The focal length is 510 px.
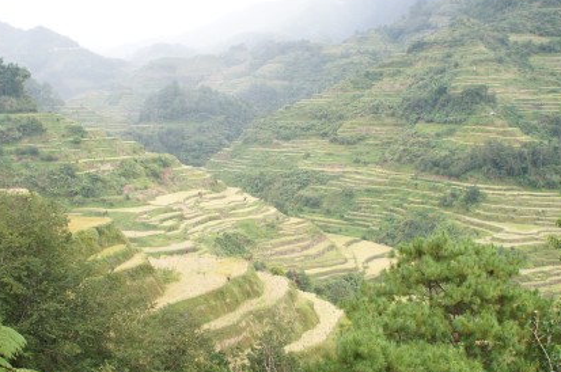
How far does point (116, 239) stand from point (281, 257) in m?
19.4

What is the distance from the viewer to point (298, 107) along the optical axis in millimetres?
79874

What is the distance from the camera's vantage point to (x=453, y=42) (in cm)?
7573

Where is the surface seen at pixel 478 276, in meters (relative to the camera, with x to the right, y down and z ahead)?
(3.32, 1.52, 8.58)

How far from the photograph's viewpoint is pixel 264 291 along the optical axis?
1936 cm

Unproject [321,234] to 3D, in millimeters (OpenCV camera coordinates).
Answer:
(3322, 3961, 41668)

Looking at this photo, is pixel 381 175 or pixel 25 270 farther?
pixel 381 175

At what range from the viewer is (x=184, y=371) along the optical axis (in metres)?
9.90

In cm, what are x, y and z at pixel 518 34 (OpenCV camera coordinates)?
(3468, -2204, 7623)

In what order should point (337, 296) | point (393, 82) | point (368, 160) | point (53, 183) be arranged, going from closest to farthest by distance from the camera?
point (337, 296) < point (53, 183) < point (368, 160) < point (393, 82)

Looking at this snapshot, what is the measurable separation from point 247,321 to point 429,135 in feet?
141

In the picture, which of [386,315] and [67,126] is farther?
[67,126]

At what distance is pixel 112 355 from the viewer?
32.5 ft

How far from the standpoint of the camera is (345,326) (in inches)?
342

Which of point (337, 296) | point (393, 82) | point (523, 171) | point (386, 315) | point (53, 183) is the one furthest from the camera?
point (393, 82)

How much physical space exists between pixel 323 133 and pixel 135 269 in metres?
52.8

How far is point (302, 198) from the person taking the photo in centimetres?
5239

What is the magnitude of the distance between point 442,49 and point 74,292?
245ft

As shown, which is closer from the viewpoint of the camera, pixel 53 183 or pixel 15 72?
pixel 53 183

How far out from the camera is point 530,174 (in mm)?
45276

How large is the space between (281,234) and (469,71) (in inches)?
1513

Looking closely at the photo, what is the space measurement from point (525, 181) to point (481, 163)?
394 cm

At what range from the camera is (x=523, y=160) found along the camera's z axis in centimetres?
4541
